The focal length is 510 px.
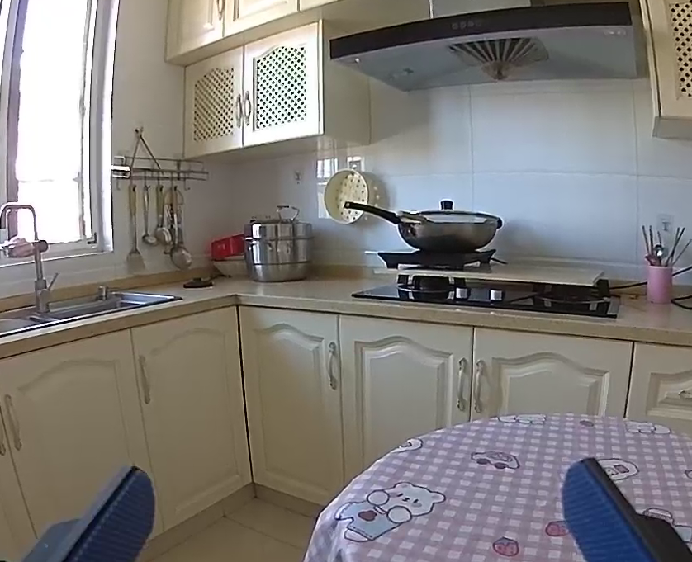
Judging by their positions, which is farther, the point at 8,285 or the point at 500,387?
the point at 8,285

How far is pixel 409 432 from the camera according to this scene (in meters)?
1.38

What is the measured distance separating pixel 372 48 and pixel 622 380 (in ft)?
3.74

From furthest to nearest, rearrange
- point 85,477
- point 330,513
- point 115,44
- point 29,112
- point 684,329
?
1. point 115,44
2. point 29,112
3. point 85,477
4. point 684,329
5. point 330,513

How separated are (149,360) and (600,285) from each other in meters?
1.31

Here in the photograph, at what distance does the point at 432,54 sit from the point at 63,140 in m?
1.46

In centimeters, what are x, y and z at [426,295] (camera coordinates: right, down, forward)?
(23.4, 4.0, 146.7)

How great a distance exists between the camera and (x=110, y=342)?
49.39 inches

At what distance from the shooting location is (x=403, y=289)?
1598 millimetres

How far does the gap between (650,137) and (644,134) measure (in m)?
0.02

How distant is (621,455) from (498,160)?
1323 millimetres

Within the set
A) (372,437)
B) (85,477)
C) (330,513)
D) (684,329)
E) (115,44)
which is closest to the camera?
(330,513)

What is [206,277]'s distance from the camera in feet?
7.17

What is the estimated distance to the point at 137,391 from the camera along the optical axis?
133.1 cm

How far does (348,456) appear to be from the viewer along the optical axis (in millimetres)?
1507

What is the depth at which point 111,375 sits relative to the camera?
49.41 inches

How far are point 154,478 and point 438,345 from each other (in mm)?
926

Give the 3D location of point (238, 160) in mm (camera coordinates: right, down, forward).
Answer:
(-501, -567, 2296)

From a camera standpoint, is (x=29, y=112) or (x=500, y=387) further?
(x=29, y=112)

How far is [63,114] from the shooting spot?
178.1 centimetres

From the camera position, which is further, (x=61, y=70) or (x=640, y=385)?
(x=61, y=70)

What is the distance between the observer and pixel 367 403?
4.743 feet

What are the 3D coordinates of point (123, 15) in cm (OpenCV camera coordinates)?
(-93.6, -114.2, 179.5)
